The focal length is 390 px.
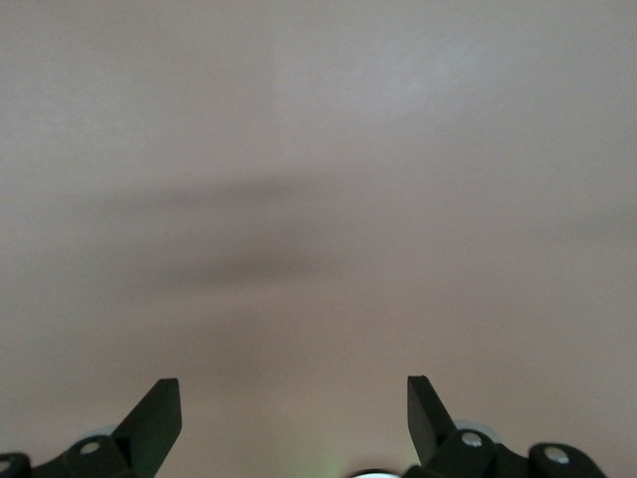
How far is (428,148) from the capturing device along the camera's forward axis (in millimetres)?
491

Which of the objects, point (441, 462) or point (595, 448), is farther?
point (595, 448)

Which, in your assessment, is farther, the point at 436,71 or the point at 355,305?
the point at 355,305

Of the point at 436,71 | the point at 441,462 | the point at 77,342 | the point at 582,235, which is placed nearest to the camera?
the point at 441,462

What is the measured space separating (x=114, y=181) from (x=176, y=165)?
90mm

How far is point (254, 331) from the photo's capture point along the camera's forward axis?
0.577 metres

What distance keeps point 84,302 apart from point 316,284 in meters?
0.350

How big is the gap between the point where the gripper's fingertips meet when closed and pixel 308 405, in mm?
494

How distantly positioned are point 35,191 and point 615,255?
0.804 meters

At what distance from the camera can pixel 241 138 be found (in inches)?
19.50

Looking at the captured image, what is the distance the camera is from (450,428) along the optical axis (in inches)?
4.47

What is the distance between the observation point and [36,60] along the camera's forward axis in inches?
18.74

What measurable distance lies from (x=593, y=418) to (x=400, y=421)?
0.302 m

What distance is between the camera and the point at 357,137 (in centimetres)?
49.0

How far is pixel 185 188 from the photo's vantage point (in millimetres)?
518

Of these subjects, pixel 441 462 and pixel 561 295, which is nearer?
pixel 441 462

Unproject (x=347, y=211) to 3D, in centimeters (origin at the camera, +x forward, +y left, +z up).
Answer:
(51.9, -3.6, 3.9)

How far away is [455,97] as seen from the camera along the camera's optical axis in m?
0.471

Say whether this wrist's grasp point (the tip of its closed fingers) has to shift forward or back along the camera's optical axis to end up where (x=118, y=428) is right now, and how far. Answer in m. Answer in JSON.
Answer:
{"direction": "back", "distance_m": 0.049}

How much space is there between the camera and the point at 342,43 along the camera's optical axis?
45.8cm

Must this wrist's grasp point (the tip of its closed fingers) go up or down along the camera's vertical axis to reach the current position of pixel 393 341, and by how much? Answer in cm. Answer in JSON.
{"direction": "down", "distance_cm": 9.0}

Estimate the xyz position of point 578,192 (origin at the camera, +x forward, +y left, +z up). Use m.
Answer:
(0.500, -0.338, 0.063)

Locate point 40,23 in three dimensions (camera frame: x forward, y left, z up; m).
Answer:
(0.464, 0.340, 0.263)

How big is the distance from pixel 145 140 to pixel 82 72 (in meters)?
0.110

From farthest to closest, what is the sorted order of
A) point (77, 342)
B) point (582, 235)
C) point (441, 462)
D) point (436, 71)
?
point (77, 342), point (582, 235), point (436, 71), point (441, 462)

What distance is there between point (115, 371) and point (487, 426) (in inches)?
23.45

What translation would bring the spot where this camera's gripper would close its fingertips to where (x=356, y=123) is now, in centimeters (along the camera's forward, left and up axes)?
(32.1, -5.6, 20.7)
